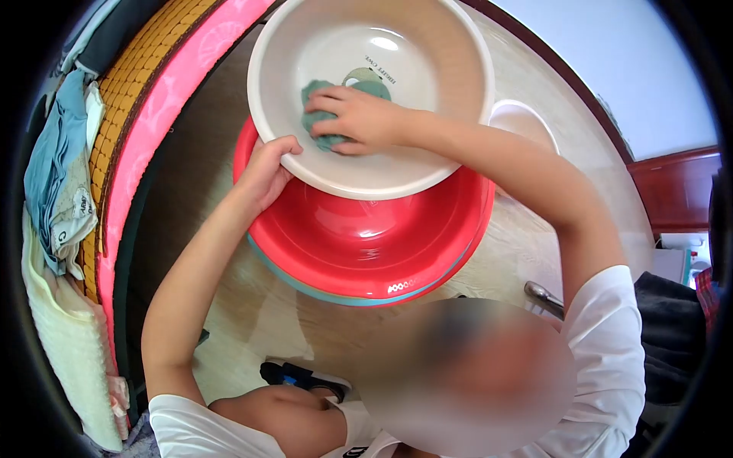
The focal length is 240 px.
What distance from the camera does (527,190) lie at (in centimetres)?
22.1

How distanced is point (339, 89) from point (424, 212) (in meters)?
0.30

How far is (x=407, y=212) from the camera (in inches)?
19.49

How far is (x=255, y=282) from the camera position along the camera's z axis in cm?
62.7

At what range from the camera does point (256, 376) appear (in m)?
0.56

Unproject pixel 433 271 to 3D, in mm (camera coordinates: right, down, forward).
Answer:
(93, 65, 339)

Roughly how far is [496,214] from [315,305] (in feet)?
2.05

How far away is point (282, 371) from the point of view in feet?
1.85

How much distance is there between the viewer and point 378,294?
0.32 meters

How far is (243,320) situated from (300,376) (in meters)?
0.24

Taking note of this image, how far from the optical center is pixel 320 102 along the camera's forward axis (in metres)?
0.31

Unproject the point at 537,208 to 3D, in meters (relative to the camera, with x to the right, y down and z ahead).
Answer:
(0.193, -0.023, 0.222)

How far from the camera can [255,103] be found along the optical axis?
0.800 feet

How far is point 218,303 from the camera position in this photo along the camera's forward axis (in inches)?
23.14

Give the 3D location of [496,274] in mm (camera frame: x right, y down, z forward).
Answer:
(405, 150, 670)
